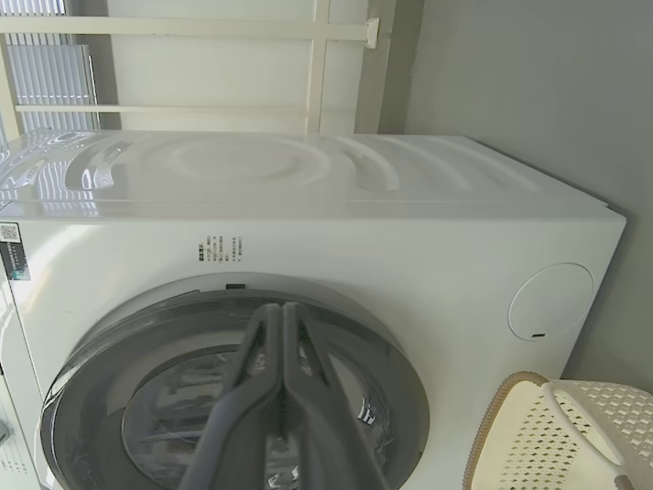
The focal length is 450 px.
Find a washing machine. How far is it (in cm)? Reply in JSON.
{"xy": [414, 218], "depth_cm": 43.0}
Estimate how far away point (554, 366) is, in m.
0.548
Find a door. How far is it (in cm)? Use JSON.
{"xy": [86, 393], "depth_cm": 46.4}
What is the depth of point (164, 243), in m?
0.424
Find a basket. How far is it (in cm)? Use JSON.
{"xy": [645, 466], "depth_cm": 34.6}
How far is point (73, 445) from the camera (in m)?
0.497
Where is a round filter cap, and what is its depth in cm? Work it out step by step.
Location: (550, 301)
Endpoints: (517, 336), (584, 268)
Apparent size = sqrt((584 - 517)^2 + (336 - 268)^2) = 95 px
True size ≈ 10.4 cm
Depth = focal length * true size / apparent size = 450 * 10.4 / 95 = 49.3 cm
